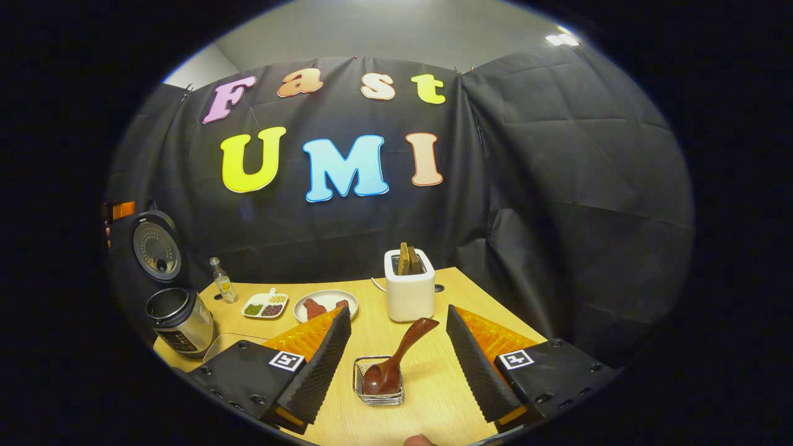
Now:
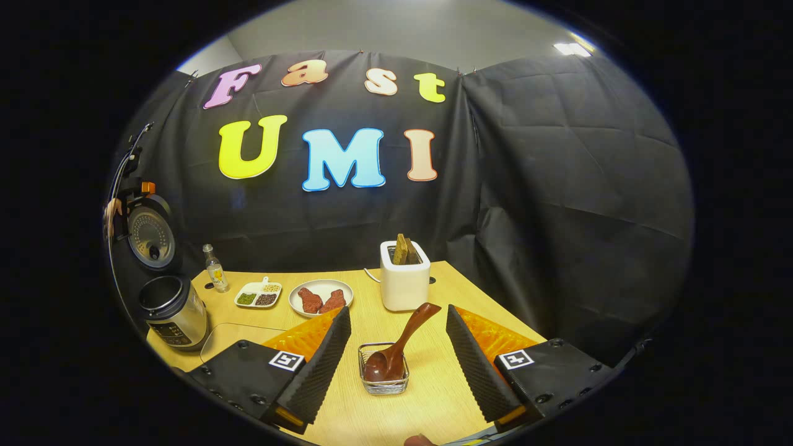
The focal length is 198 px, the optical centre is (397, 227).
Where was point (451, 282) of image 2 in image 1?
[461, 289]
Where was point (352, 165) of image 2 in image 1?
[354, 174]
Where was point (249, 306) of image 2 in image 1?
[256, 316]
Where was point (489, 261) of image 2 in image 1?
[501, 265]
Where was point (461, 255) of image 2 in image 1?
[472, 260]
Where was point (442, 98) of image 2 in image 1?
[442, 99]
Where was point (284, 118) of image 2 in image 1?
[282, 129]
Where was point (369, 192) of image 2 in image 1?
[373, 201]
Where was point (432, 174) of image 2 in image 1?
[438, 178]
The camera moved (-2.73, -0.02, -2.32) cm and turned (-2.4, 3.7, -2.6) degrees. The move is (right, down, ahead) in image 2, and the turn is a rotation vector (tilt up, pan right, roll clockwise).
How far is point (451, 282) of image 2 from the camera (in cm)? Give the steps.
Same point in image 1: (461, 289)
Lens distortion: too large to triangulate
Depth ~ 67.6 cm
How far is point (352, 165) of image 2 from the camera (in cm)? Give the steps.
Same point in image 1: (354, 174)
Lens distortion: too large to triangulate
Depth ~ 83.3 cm
